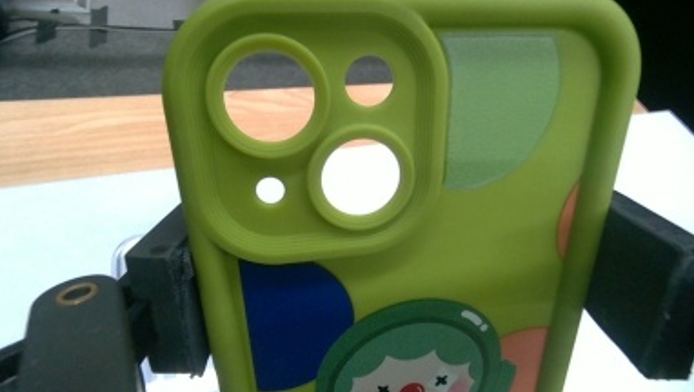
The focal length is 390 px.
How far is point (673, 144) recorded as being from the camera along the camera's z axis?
19.64 inches

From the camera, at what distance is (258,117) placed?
37.6 cm

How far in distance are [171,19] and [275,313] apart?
5.484ft

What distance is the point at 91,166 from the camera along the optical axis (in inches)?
12.14

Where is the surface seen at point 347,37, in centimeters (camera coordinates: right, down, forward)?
(0.0, -2.5, 6.1)

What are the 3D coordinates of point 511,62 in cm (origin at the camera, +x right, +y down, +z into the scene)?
(2.8, -2.3, 6.7)

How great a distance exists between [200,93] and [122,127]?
0.323 m

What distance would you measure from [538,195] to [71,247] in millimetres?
284

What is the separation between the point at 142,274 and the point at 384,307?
4.6 centimetres

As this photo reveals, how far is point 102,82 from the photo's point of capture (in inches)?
48.95

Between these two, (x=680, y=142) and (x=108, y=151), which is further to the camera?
(x=680, y=142)

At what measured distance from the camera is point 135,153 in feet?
1.063

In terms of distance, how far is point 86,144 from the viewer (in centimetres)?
31.9

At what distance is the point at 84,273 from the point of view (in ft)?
0.821

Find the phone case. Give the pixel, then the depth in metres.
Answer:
(409,202), 0.071 metres

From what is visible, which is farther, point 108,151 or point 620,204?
point 108,151

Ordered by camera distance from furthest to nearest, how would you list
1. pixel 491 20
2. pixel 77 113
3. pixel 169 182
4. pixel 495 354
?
pixel 77 113, pixel 169 182, pixel 495 354, pixel 491 20

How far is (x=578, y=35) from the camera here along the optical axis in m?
0.066
